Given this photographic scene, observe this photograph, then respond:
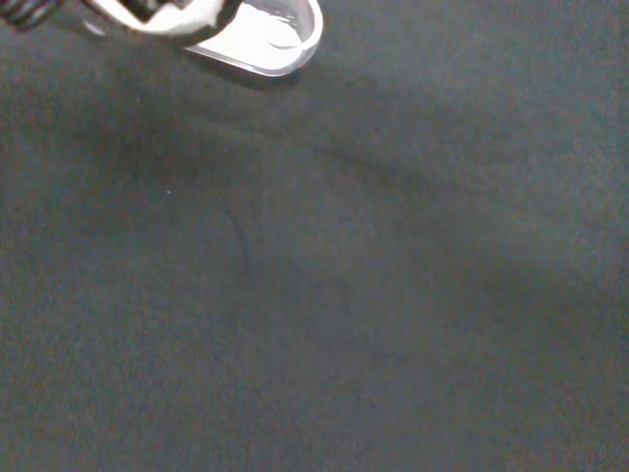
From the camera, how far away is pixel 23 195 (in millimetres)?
179

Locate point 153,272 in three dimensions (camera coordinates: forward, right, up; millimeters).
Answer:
(176, -48, -11)

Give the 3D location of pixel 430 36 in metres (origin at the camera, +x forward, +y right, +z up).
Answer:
(0.235, 0.044, 0.078)

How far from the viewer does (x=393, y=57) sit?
0.228m

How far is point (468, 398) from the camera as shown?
0.176 m

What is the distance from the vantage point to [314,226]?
19.1 centimetres

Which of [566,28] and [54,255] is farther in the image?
[566,28]

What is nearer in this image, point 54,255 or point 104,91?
point 54,255

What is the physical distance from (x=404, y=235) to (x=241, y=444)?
0.082 meters

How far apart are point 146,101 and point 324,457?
126mm

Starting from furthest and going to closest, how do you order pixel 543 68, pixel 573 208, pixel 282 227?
pixel 543 68 > pixel 573 208 > pixel 282 227

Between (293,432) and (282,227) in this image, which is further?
(282,227)

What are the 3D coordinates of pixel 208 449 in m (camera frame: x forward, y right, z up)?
(0.158, -0.028, -0.056)

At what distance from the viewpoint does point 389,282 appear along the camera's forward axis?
0.187 meters

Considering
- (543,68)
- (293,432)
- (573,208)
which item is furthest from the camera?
(543,68)

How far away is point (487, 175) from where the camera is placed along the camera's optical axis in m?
0.212

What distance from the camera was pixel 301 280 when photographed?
0.183 m

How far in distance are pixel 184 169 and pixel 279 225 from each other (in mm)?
36

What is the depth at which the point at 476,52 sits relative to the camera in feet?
0.774

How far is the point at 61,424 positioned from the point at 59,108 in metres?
0.099

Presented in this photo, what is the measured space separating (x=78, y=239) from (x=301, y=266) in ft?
0.216

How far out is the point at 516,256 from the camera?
19.9 cm

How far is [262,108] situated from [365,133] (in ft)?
0.120
